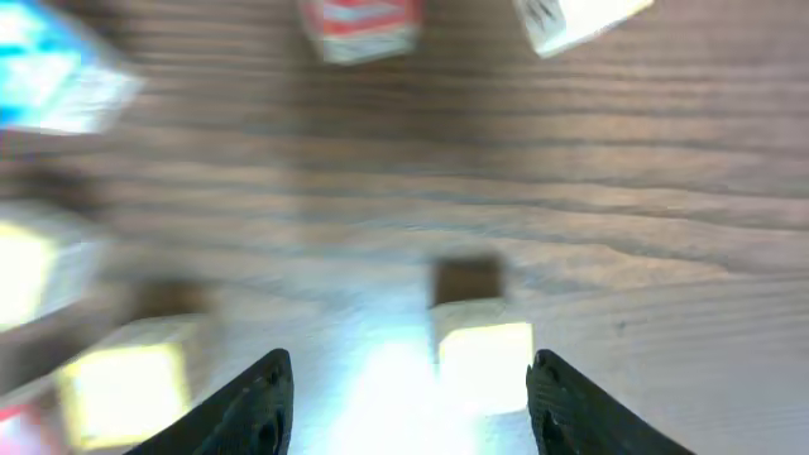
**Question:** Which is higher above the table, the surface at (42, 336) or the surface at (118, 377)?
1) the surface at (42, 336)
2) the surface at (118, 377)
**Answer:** 2)

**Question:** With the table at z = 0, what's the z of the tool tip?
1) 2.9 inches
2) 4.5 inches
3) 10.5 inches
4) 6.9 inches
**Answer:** 1)

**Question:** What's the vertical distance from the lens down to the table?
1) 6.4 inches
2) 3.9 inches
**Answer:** 1)

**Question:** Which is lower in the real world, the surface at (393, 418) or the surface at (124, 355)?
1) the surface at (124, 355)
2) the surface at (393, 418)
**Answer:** 2)

